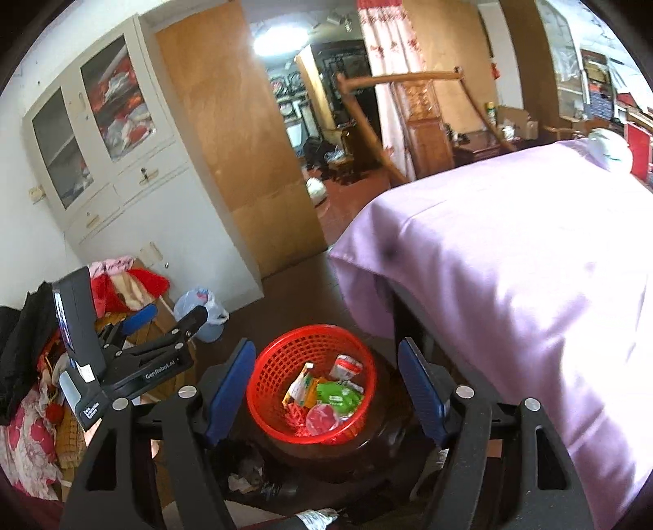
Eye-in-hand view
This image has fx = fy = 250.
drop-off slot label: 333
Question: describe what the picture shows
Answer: A gripper points down at a basket of small packaged items on the floor of a cluttered room, with a cloth-covered surface on the right and a cabinet on the left.

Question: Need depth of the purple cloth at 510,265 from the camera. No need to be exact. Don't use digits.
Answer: seventeen centimetres

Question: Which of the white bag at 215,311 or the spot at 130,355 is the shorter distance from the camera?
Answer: the spot at 130,355

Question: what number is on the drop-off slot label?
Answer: 333

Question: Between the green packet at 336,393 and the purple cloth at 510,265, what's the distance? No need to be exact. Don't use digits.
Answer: thirty-three centimetres

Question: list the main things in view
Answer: basket, covered table, cabinet, wooden chair, curtain, gripper

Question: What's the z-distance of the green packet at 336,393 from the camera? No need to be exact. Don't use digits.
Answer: thirty-nine centimetres

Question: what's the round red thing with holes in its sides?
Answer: It's a plastic basket.

